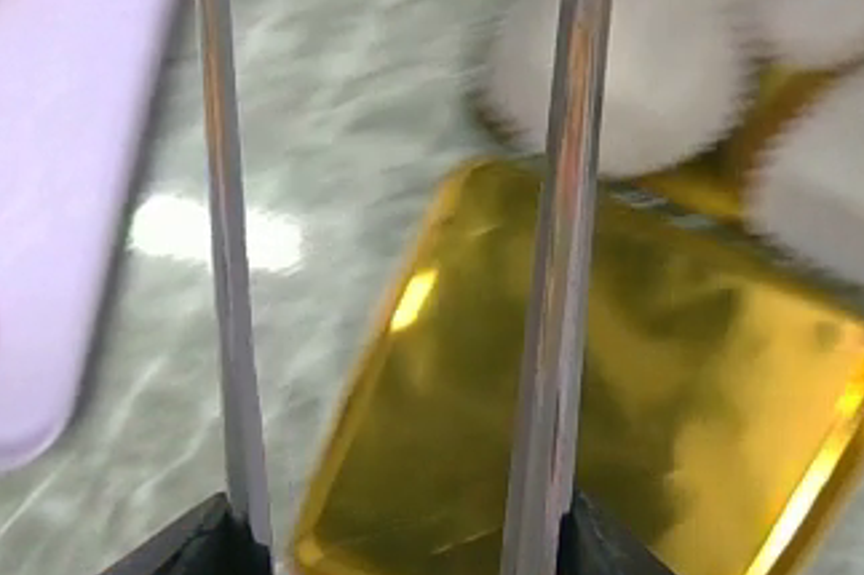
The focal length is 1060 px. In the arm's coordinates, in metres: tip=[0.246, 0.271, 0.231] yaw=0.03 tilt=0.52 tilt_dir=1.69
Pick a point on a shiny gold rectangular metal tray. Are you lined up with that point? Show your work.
Shiny gold rectangular metal tray: at (742, 397)
Where the gripper would land: (462, 216)
Offset right in the image: about 0.099 m
Offset up in the image: about -0.065 m
Image right, in the arm's axes = (cos(yaw), sin(yaw)) = (cos(0.03), sin(0.03)) = (1.000, 0.030)
Image up, in the arm's axes = (-sin(yaw), cos(yaw)) = (-0.030, 1.000)
Move = offset right * image right + offset up * image up = 0.099 * (1.000, 0.030) + (-0.065) * (-0.030, 1.000) = (0.101, -0.062) m
Target = tip + move = (0.246, 0.271) + (0.101, -0.062) = (0.347, 0.209) m
Length of the move = sqrt(0.101^2 + (-0.062)^2) = 0.119 m
Lined up (within 0.02 m)? 0.119 >= 0.02, so no
